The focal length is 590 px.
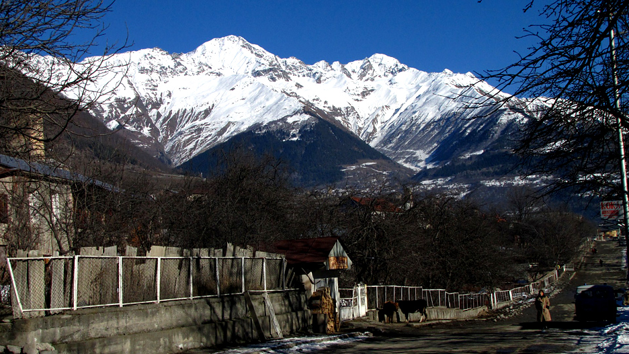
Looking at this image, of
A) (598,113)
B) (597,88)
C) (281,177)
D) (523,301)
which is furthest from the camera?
(523,301)

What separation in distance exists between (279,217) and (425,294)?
9.82m

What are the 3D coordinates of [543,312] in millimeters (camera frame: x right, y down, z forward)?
(8675, 5121, 22266)

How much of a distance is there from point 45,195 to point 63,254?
10.7 metres

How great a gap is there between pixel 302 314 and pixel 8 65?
39.6 feet

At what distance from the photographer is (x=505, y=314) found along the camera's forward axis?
4369 cm

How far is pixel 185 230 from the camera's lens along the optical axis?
26344 mm

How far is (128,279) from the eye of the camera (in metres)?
11.4

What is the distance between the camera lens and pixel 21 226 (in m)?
20.3

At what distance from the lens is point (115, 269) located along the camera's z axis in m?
11.3

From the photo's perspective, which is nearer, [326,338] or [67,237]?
[326,338]

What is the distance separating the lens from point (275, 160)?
39969 mm

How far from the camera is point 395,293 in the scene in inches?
1157

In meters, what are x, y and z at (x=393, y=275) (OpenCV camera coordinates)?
(5.11, 6.35, 38.03)

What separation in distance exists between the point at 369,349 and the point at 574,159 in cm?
643

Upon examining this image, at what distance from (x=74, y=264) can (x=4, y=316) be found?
4.58 ft

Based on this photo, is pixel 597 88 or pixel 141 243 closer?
pixel 597 88

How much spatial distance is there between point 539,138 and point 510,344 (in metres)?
8.09

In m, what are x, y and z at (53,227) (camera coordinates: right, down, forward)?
(-7.97, 1.54, 17.94)

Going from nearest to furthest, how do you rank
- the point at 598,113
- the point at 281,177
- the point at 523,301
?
the point at 598,113 → the point at 281,177 → the point at 523,301

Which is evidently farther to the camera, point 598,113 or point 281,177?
point 281,177

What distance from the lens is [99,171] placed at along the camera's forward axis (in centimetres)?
2311

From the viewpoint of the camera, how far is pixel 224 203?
3089 centimetres
